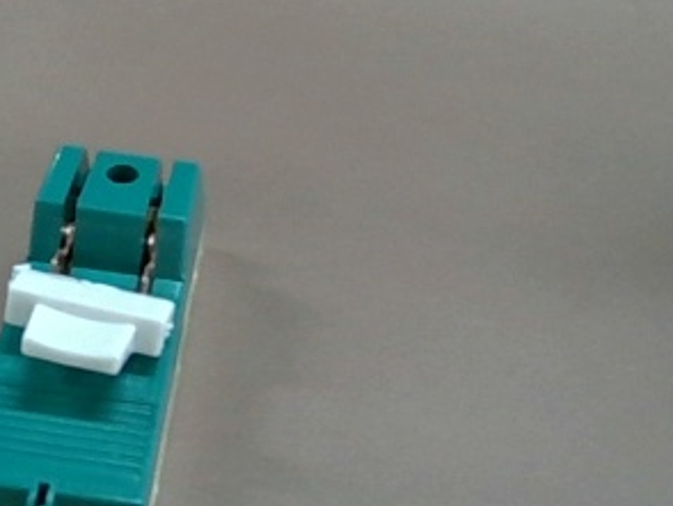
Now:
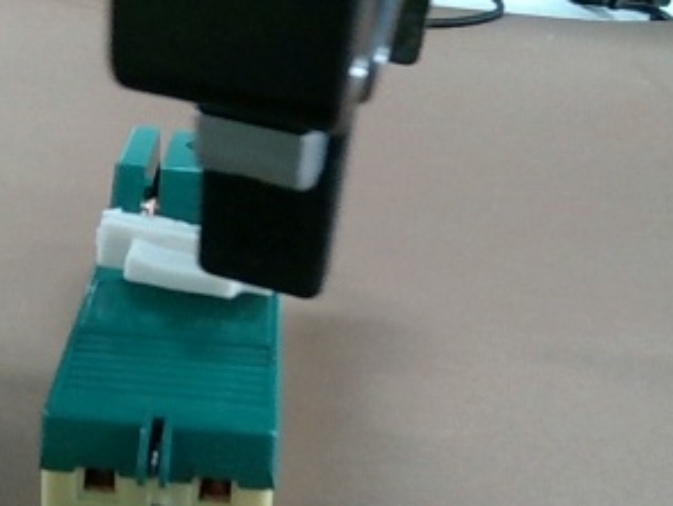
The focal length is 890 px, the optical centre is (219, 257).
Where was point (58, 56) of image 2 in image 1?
out of view
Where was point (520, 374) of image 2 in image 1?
[404, 390]
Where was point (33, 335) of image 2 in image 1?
out of view
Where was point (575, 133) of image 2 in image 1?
[536, 82]
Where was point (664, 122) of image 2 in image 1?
[631, 67]
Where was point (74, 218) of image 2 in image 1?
[20, 189]
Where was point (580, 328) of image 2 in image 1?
[474, 336]
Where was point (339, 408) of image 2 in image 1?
[232, 424]
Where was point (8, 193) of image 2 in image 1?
out of view
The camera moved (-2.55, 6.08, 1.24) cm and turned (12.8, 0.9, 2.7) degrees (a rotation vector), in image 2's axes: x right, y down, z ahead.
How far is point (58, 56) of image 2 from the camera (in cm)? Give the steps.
Match in image 1: out of view, so can't triangulate
Depth by eye ≈ 45.0 cm
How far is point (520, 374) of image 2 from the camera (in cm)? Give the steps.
Match in image 1: (404, 390)
Lens distortion: small
With the camera's turn undone = (404, 390) rotated by (-12.8, -0.9, -2.7) degrees = (411, 594)
Shift in y = 594 − 374 = 220 px
Pixels from centre = 594 − 257 = 337 px
Depth = (focal length × move down − pixels from centre × move ahead) / shift = (890 × 6.08 − 337 × 1.24) / 220 = (5411.2 − 417.88) / 220 = 4993.32 / 220 = 22.7 cm
